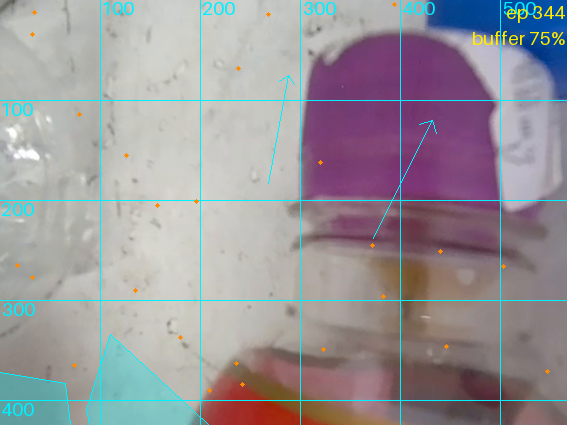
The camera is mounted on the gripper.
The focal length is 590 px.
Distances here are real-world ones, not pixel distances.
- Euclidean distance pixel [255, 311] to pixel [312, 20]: 0.05 meters
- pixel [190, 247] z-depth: 0.12 meters
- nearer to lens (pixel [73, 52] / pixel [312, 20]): Pixel [312, 20]
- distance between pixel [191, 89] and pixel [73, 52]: 0.03 meters
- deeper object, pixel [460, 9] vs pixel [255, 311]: Pixel [255, 311]
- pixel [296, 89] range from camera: 0.12 meters
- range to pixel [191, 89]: 0.13 meters
